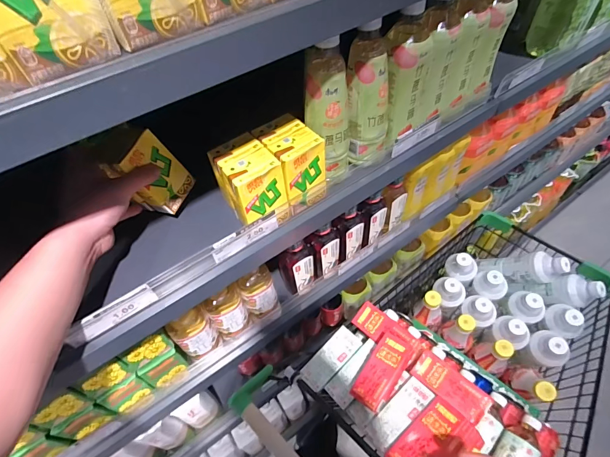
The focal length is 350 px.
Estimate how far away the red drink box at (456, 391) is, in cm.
61.3
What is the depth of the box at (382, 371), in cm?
62.3
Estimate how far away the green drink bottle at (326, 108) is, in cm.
47.6
